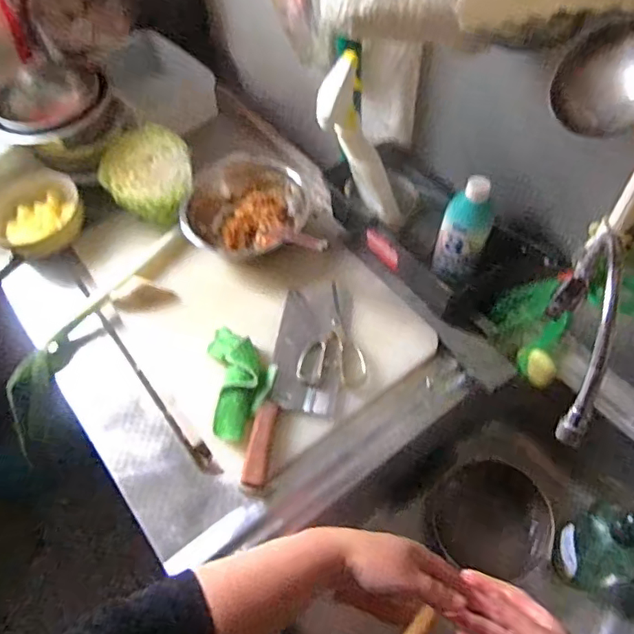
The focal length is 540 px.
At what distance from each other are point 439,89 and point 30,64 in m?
0.762

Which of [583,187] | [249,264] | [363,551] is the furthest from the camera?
[249,264]

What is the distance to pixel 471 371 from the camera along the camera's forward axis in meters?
0.805

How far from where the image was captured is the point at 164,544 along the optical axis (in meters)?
0.683

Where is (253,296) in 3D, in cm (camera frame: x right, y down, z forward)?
(-10.0, -3.3, 86.5)

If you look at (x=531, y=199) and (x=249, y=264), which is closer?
(x=531, y=199)

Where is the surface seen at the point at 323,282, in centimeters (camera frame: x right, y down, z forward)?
(1.1, -5.4, 87.4)

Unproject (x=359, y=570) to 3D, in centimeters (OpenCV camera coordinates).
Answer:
(3.6, 21.8, 46.2)

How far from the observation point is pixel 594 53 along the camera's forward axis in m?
0.452

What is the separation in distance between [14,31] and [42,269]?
422mm

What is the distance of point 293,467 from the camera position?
72.3 cm

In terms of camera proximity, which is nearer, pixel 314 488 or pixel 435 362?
pixel 314 488

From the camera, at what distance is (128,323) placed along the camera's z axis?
0.877 metres

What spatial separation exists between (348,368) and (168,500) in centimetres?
30.3

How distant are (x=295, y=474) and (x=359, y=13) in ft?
1.795

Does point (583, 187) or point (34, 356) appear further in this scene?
point (34, 356)

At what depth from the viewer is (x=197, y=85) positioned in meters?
1.294

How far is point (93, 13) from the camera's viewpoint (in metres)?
1.239

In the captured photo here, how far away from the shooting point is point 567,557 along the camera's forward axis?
0.779m

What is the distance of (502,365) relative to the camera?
803 millimetres

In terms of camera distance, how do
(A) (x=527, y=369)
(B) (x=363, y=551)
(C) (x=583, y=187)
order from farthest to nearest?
(A) (x=527, y=369)
(C) (x=583, y=187)
(B) (x=363, y=551)

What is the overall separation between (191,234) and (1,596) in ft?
2.980

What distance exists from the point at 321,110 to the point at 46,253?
557 mm
